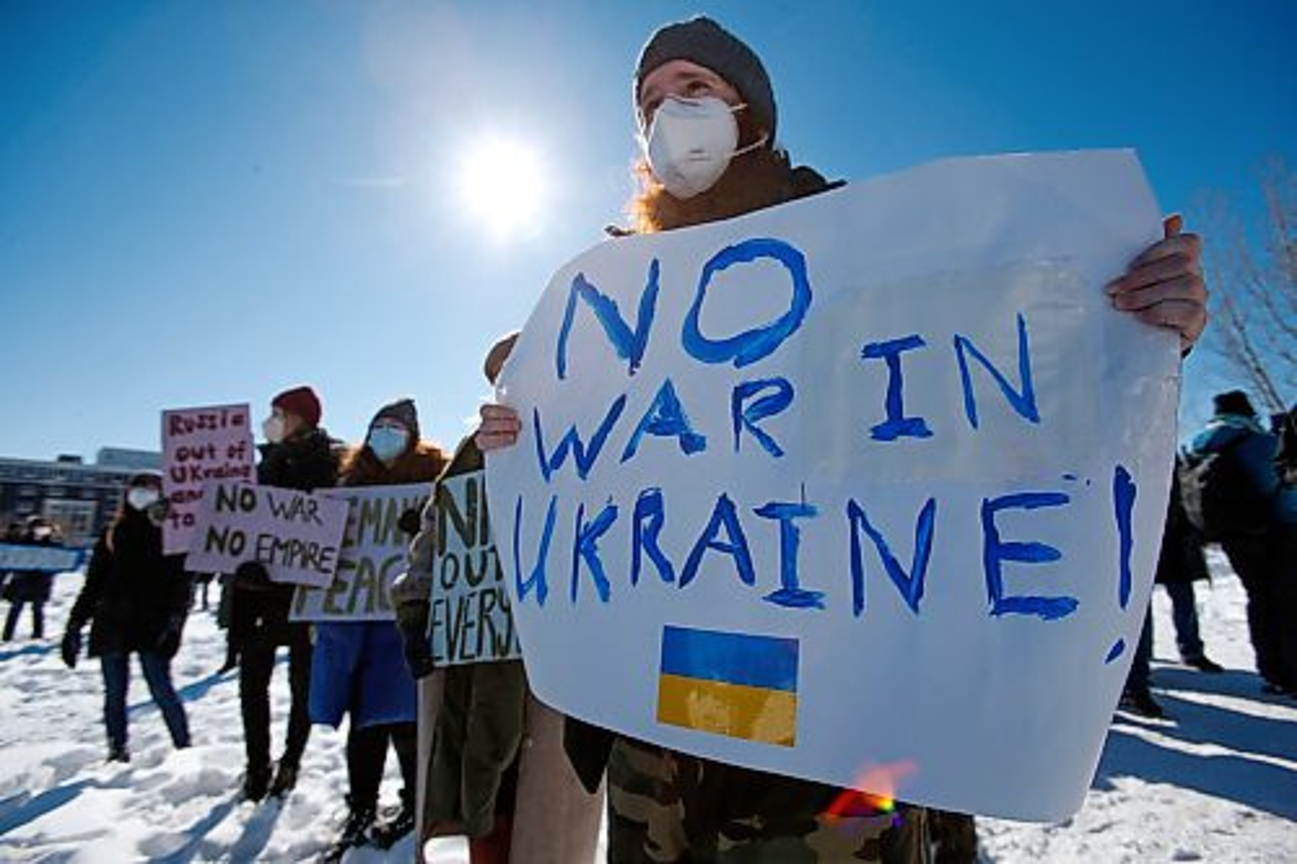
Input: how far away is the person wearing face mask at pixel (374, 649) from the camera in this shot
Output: It's 3.05 m away.
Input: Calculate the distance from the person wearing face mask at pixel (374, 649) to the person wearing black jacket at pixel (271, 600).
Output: Around 0.70 m.
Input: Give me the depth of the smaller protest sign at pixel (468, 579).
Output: The depth is 2.07 m.
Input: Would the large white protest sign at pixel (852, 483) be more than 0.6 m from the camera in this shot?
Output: yes
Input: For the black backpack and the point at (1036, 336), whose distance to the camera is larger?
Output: The black backpack is farther.
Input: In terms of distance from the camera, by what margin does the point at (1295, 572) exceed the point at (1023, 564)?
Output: 2.66 m behind.
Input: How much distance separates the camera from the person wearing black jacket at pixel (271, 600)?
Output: 3.46 m, roughly.
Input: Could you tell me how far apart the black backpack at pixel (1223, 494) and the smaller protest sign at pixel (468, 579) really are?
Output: Approximately 3.56 m.
